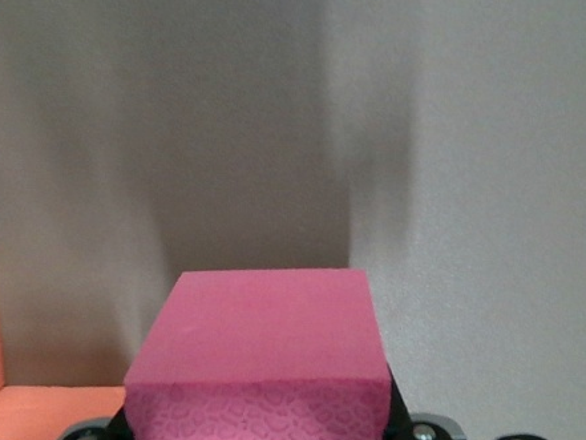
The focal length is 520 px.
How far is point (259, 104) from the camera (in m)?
0.19
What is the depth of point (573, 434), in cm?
21.3
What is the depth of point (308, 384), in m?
0.11
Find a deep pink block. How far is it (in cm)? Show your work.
Location: (258, 378)
Edge pixels: (126, 390), (388, 390)
Span in the image = 388 - 126 = 262 px
True span ≈ 5.6 cm
Depth = focal length × true span / span in the image = 520 × 5.6 / 262 = 11.1 cm
